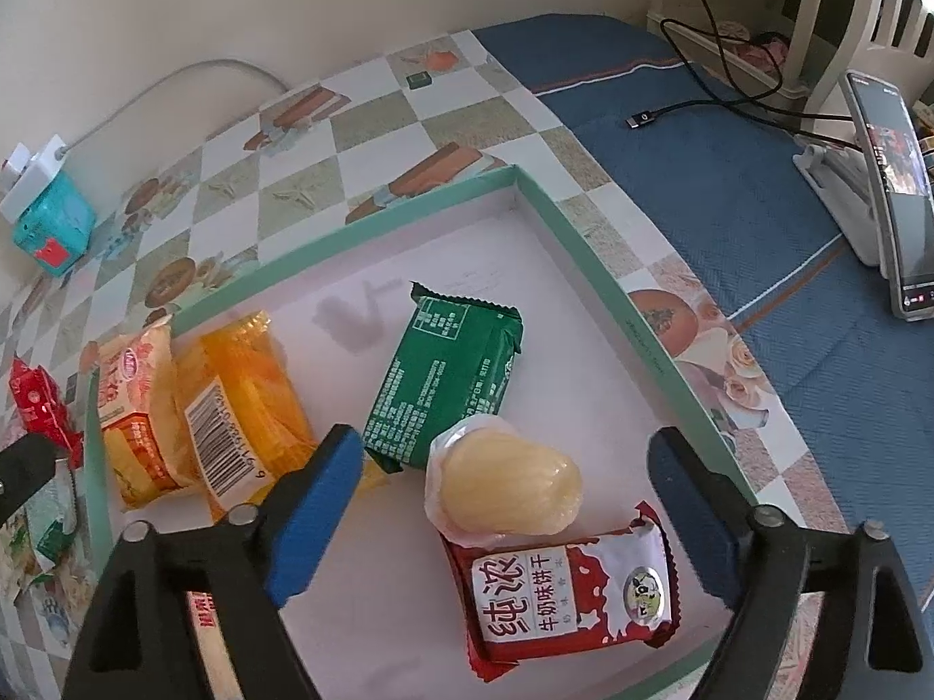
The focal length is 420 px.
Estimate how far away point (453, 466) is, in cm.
12.2
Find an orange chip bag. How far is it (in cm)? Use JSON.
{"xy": [164, 465], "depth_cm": 13.7}
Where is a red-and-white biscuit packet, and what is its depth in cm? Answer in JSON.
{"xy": [604, 590], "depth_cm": 11.0}
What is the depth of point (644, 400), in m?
0.168
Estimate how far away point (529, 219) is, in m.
0.218
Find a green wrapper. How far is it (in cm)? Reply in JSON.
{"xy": [451, 367], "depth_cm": 15.5}
